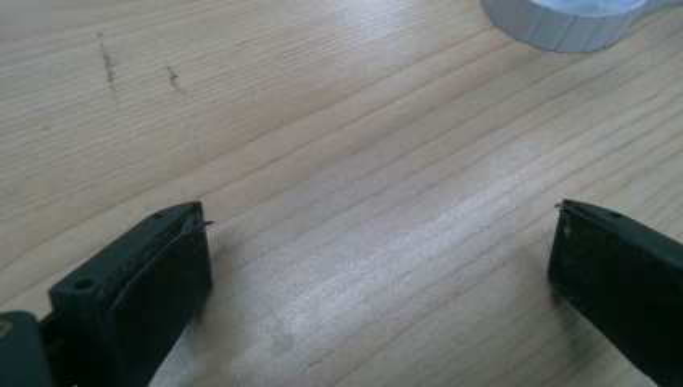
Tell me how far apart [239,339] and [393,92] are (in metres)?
0.093

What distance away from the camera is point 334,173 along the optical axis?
111mm

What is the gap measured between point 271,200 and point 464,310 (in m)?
0.063

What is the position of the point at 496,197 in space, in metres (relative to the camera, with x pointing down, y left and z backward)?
(0.001, -0.047, -0.106)

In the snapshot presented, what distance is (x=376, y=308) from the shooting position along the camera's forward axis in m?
0.092

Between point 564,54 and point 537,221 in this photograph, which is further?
point 564,54

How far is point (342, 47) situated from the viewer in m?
0.135

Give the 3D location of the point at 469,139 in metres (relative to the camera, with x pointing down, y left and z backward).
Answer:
(-0.018, -0.042, -0.116)

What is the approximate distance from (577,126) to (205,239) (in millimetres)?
122

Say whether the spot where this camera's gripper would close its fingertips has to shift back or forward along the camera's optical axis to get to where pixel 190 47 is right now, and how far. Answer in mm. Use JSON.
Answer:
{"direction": "forward", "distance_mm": 22}

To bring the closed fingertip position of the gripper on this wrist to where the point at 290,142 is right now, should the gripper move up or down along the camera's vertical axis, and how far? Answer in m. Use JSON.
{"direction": "up", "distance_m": 0.024}

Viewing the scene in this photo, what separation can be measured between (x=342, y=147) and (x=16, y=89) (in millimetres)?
121

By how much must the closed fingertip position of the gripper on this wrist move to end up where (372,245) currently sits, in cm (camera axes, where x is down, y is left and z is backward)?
(0.7, 0.1, 1.4)

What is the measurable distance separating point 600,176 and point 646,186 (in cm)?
1.4

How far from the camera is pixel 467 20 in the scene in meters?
0.142

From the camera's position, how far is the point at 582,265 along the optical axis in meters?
0.076

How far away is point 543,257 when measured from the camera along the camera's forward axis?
9.8 cm

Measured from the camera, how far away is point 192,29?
14.0 cm

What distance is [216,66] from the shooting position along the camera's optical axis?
13.1 cm

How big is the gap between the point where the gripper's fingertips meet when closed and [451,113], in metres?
0.046

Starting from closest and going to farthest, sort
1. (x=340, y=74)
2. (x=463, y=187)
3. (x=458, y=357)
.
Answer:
1. (x=458, y=357)
2. (x=463, y=187)
3. (x=340, y=74)

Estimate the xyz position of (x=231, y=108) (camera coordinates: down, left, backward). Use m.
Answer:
(-0.030, 0.039, -0.122)

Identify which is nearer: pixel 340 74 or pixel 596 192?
pixel 596 192

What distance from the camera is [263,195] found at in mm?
107

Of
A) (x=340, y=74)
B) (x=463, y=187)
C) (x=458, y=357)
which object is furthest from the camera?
(x=340, y=74)

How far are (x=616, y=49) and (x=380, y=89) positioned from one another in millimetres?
94
